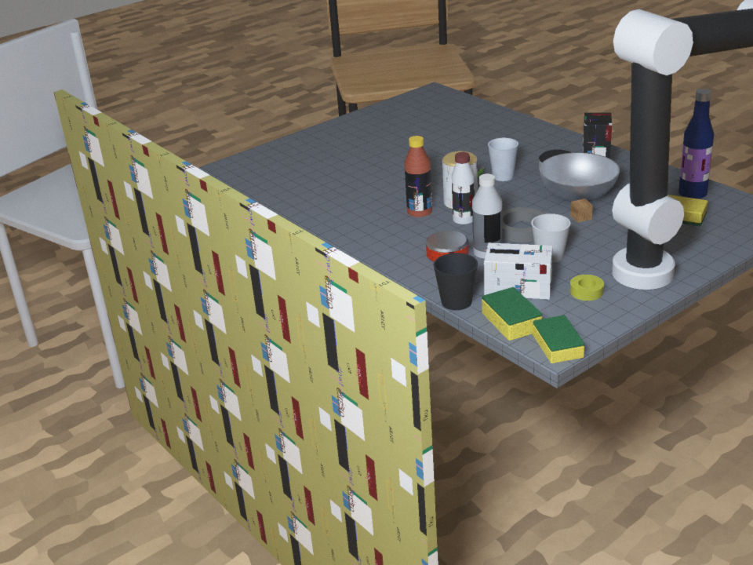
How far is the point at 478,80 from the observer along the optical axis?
4568 mm

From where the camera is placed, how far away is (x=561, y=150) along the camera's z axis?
7.695 feet

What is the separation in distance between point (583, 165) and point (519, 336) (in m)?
0.64

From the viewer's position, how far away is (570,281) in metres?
1.89

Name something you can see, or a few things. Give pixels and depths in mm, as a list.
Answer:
- cup (551, 233): 1941 mm
- bowl (579, 175): 2268 mm

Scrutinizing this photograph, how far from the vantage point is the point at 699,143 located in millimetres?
2108

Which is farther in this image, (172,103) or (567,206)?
(172,103)

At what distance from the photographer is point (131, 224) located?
2.12m

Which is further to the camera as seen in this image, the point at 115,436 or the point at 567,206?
the point at 115,436

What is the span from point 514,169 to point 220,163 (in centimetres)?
71.8

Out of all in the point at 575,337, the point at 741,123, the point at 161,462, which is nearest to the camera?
the point at 575,337

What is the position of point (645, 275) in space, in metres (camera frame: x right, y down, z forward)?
(0.492, -0.012, 1.864)

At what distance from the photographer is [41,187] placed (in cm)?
280.1

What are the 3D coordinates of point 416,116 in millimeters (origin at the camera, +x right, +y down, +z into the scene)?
(106, -434, 2665)

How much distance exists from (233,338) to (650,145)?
2.731 ft

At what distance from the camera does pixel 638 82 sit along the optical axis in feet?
5.57

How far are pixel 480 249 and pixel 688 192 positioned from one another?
0.50 meters

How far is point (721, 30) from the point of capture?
67.58 inches
